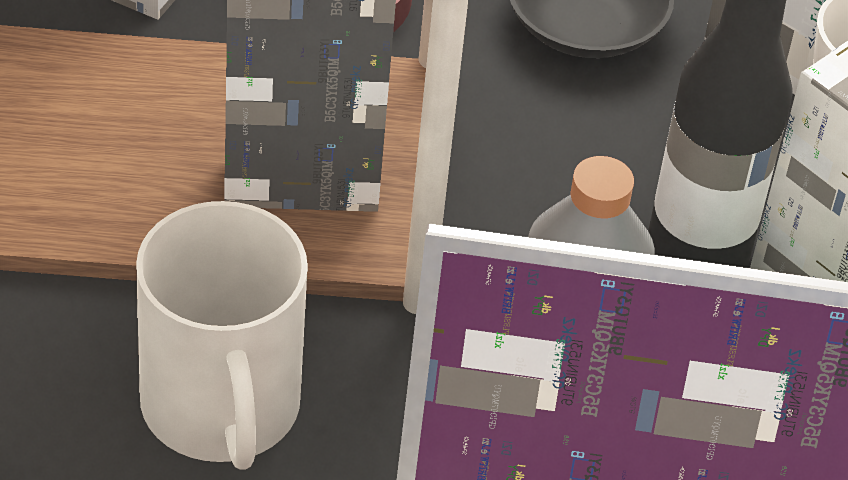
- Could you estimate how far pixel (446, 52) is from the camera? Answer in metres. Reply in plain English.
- Maybe 1.21 m.
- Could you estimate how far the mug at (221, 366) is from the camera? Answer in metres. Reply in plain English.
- Maybe 1.23 m.
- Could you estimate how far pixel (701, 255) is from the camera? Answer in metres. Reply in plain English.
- Maybe 1.36 m.
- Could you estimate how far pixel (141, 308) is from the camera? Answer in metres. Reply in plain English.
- Maybe 1.23 m.
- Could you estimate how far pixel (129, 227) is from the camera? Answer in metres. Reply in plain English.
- Maybe 1.37 m.
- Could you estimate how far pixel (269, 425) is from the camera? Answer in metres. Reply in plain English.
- Maybe 1.28 m.
